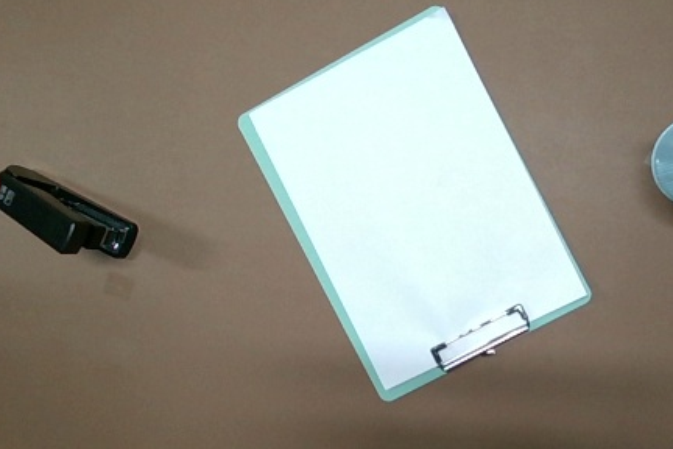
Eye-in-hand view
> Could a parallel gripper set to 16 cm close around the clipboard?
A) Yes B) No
B
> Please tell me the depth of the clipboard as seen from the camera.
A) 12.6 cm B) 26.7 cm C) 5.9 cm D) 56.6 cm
D
